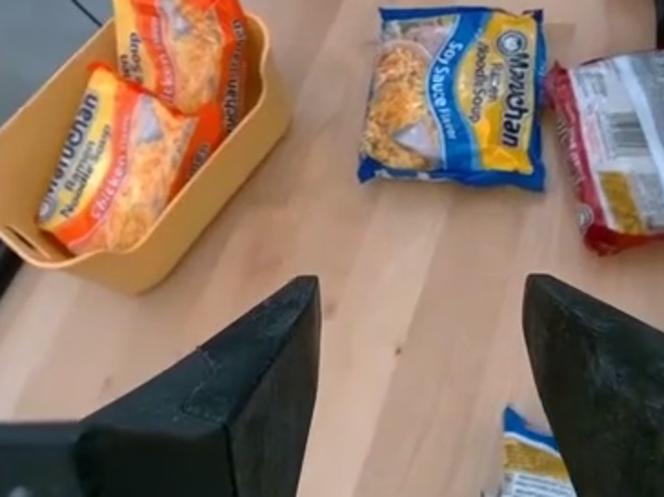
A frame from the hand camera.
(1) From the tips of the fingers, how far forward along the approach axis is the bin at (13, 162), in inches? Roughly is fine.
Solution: ~11 inches.
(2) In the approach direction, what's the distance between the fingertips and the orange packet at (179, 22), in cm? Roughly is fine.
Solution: ~31 centimeters.
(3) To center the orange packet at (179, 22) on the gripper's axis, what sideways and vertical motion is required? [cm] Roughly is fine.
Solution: 14 centimeters left / 4 centimeters up.
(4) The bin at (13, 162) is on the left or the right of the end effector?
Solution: Left.
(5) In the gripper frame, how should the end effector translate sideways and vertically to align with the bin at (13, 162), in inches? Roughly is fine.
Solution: 10 inches left / 2 inches down.
